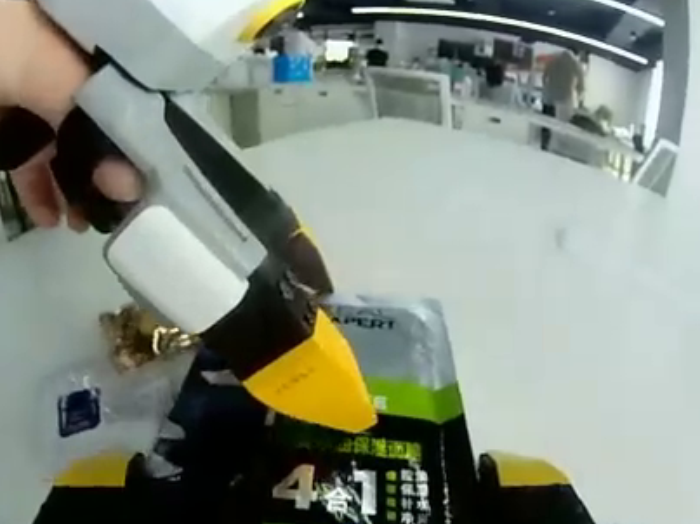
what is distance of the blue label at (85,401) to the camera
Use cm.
12.3 centimetres
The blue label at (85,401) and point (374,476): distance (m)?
0.126 metres
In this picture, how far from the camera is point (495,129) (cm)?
192.8 centimetres
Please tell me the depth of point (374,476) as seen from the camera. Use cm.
10.6 centimetres
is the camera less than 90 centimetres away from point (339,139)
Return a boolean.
True
